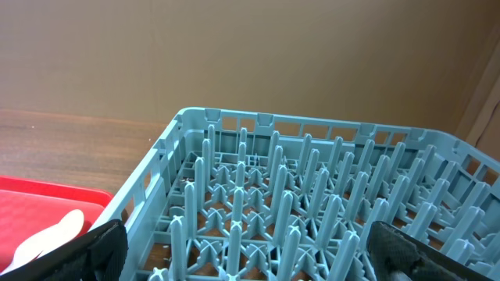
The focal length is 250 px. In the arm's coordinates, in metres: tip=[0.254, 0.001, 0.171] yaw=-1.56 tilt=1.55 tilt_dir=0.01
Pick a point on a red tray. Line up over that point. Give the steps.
Red tray: pixel (37, 202)
Where the gripper would land: below the picture
Offset right in the picture: about -0.273 m
Offset up in the picture: about 0.199 m
Picture right, in the arm's axes = (cos(yaw), sin(yaw)) = (cos(-1.56), sin(-1.56)) = (0.011, -1.000)
Picture up, in the arm's axes = (-sin(yaw), cos(yaw)) = (1.000, 0.011)
Move = offset right * picture right + offset up * picture up = -0.273 * (0.011, -1.000) + 0.199 * (1.000, 0.011) = (0.196, 0.275) m
New position = tip + move = (0.254, 0.001) + (0.196, 0.275) = (0.450, 0.276) m
Length of the move = sqrt(0.196^2 + 0.275^2) = 0.338 m
Lined up before moving (within 0.02 m)? 0.338 >= 0.02, so no
